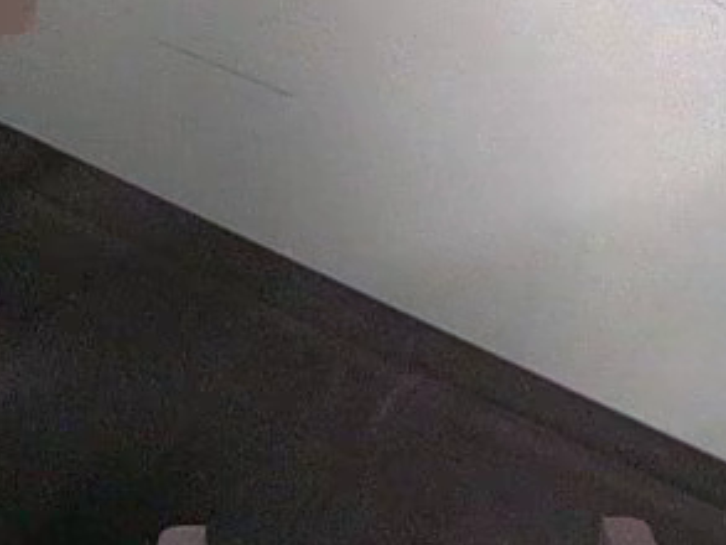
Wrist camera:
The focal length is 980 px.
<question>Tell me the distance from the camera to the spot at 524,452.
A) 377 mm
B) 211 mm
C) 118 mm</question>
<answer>A</answer>
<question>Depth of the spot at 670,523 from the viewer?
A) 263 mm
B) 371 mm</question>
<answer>B</answer>
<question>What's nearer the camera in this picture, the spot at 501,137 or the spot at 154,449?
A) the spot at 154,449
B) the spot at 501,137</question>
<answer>A</answer>
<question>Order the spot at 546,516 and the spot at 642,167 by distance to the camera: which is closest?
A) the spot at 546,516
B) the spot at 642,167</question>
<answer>A</answer>
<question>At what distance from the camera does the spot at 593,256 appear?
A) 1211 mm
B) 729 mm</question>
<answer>B</answer>
